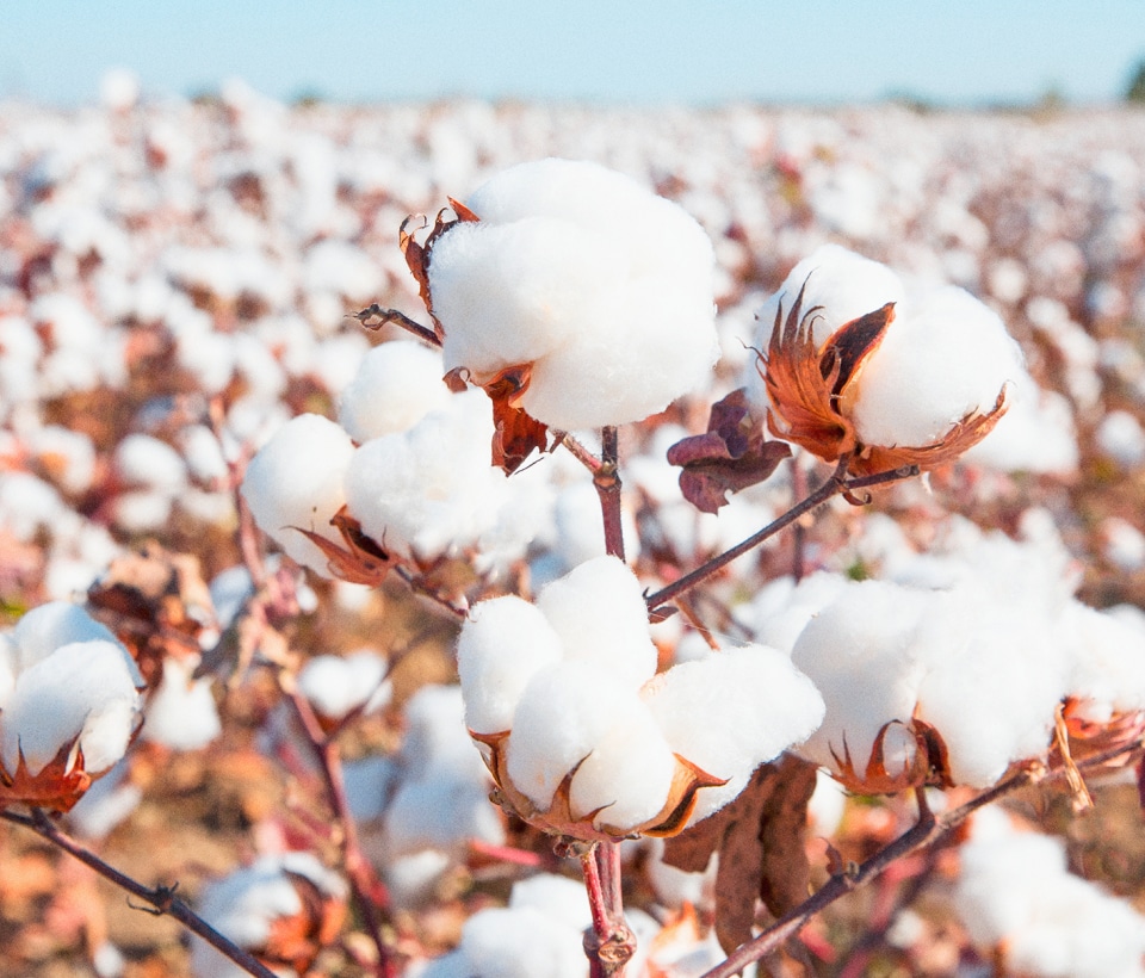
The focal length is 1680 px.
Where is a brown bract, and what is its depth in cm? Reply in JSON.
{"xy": [586, 821], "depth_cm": 38.2}
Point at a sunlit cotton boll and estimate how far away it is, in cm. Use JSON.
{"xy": [577, 292], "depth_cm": 38.4}
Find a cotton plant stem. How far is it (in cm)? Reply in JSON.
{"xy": [779, 525], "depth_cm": 42.9}
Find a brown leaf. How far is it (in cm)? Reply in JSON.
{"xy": [753, 847], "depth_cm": 49.4}
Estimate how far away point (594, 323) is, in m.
0.390
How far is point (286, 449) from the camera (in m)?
0.470
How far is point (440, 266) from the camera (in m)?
0.393
